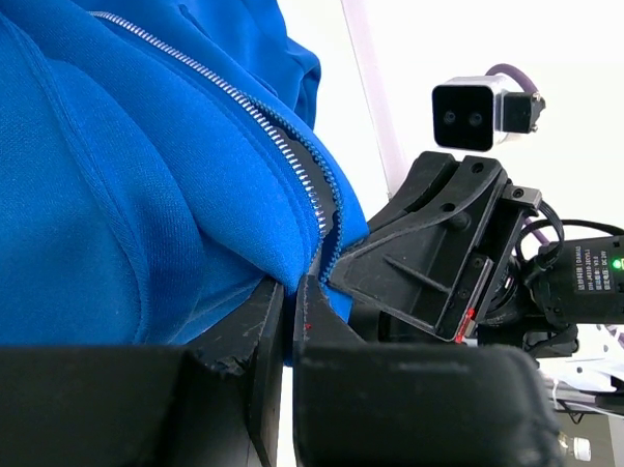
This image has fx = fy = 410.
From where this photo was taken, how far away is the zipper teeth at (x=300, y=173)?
Depth: 13.9 cm.
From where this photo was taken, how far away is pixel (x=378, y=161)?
Depth: 69.1 cm.
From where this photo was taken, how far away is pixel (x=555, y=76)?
Depth: 58.1 cm.
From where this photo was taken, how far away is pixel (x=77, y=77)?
Depth: 12.1 cm.
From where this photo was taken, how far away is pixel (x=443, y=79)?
Depth: 67.2 cm.
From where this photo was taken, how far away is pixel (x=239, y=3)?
Depth: 37.8 cm.
